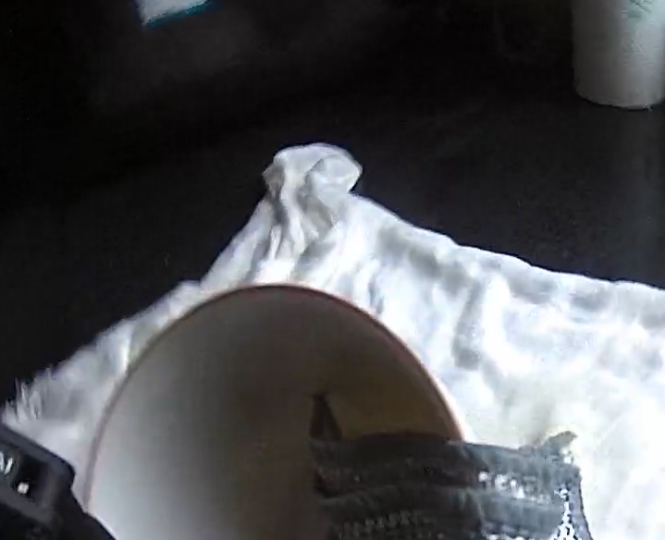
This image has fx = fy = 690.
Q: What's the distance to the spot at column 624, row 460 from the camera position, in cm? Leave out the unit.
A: 21.3
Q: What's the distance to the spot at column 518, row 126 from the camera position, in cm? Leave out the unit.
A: 44.4
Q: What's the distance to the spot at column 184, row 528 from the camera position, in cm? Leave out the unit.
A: 15.5
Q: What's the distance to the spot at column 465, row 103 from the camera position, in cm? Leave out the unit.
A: 48.6
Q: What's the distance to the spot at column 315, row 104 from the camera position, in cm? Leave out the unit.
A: 53.2
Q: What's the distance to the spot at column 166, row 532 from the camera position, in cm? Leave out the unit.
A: 15.4
